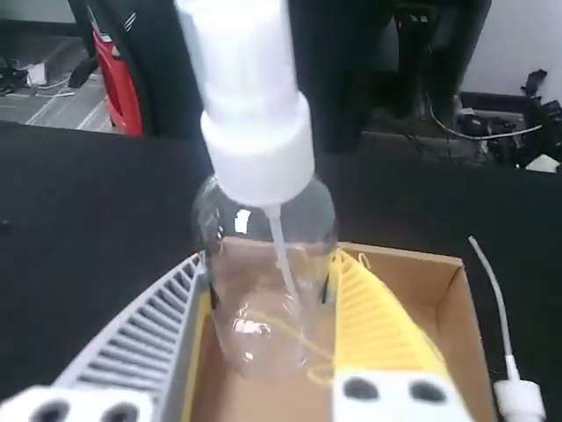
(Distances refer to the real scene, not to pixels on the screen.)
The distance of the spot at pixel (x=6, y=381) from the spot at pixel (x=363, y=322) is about 39.4 cm.
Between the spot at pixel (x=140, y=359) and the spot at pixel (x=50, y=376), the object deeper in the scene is the spot at pixel (x=50, y=376).
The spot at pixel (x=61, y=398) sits 7.3 cm from the camera.
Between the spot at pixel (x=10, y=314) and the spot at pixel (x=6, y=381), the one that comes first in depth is the spot at pixel (x=6, y=381).
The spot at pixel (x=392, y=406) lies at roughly 7.3 cm from the camera.
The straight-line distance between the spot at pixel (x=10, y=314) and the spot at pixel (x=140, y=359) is 44.1 cm.
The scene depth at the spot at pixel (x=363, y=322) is 10.2 cm.
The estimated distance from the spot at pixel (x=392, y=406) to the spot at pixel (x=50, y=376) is 37.6 cm.
